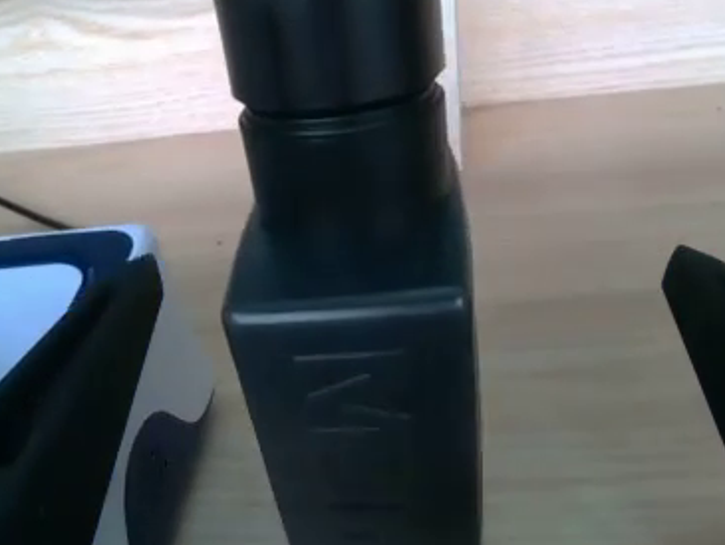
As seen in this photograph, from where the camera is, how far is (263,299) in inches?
3.29

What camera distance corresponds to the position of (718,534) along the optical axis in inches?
6.28

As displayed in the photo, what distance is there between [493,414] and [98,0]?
37.3 centimetres

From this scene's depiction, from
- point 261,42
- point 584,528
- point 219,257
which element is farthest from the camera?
point 219,257

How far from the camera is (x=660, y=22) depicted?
0.379m

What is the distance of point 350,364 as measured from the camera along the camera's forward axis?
8.4 cm

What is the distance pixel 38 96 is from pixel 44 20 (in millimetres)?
53

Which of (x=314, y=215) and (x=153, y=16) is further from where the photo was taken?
(x=153, y=16)

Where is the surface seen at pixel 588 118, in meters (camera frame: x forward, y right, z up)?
(0.372, 0.129, 0.087)

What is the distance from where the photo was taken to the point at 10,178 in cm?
43.8

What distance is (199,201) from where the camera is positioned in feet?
1.204

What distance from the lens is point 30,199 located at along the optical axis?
0.402 m

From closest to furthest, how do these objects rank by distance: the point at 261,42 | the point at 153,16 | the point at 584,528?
the point at 261,42 → the point at 584,528 → the point at 153,16

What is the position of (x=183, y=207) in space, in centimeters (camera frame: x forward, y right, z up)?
(36.3, -9.9, 3.5)

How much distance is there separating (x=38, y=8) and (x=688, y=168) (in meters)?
0.401

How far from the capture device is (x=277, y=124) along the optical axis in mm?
85

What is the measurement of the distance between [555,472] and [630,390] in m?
0.041

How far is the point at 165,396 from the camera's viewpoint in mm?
179

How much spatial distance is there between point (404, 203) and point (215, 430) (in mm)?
146

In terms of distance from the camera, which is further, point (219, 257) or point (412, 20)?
point (219, 257)

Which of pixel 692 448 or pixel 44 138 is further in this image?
pixel 44 138

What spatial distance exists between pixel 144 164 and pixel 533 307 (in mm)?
285

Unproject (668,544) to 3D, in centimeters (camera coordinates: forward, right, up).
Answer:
(15.9, 7.7, -6.8)
